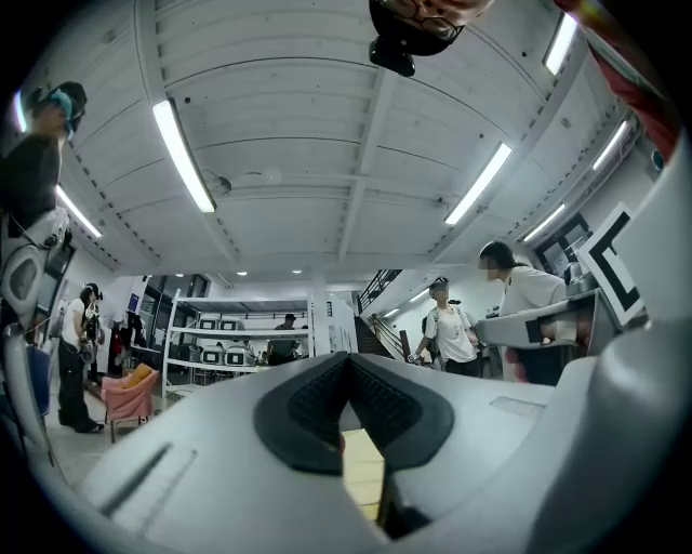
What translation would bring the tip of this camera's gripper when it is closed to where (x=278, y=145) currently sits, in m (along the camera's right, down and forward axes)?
(-0.686, -1.347, 1.229)

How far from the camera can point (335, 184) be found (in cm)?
185.9

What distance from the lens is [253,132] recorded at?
1.158m

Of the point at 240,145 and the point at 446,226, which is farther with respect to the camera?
the point at 446,226

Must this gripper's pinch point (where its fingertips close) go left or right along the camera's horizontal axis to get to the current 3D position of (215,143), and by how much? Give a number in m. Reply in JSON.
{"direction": "left", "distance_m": 1.323}

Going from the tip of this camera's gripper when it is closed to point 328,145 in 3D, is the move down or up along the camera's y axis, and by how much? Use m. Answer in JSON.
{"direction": "up", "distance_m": 1.366}

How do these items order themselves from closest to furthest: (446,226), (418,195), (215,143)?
1. (215,143)
2. (418,195)
3. (446,226)

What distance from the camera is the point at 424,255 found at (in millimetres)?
3548

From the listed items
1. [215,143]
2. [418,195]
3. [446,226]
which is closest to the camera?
[215,143]

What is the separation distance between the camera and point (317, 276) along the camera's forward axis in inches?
113.37

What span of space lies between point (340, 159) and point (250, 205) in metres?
1.302

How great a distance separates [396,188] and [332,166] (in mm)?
896

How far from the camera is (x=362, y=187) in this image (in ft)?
5.637

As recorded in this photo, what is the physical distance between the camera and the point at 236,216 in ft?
6.675

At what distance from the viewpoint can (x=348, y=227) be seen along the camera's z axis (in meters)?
2.299

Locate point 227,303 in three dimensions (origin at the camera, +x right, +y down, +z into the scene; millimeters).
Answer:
(-1633, 433, 1958)

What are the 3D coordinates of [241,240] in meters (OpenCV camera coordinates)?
(-1.759, -0.540, 2.475)

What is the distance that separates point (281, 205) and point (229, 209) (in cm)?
75.2

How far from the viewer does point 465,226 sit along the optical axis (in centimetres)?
244.5

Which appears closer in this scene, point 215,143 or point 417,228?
point 215,143

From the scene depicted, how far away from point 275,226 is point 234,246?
953mm

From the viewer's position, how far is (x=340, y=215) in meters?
2.335

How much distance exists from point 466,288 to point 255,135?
5.061m

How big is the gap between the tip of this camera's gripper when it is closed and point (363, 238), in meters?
2.848

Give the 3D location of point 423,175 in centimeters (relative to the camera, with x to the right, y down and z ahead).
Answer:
(101.1, -125.1, 180.5)

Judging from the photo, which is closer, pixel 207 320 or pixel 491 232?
pixel 207 320

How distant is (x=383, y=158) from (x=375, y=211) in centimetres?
81.2
